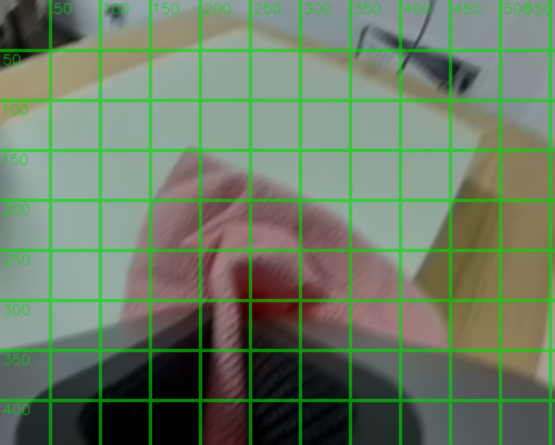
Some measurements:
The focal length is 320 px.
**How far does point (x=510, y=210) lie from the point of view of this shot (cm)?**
~25.9 cm

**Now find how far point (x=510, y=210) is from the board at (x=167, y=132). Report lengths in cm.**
~28.0 cm

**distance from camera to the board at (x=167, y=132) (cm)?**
~17.9 cm

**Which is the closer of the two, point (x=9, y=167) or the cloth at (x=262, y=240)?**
the cloth at (x=262, y=240)

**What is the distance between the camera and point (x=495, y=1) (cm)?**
~49.1 cm

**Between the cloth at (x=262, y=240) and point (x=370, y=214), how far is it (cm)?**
~6.2 cm

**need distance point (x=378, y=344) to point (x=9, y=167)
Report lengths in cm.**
~19.2 cm

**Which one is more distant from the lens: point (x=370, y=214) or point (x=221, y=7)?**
point (x=221, y=7)

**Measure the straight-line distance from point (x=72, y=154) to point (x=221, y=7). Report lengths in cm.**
~110.7 cm

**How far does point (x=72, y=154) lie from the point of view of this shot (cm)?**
~15.7 cm

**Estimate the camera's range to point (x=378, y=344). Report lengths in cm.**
~8.6 cm

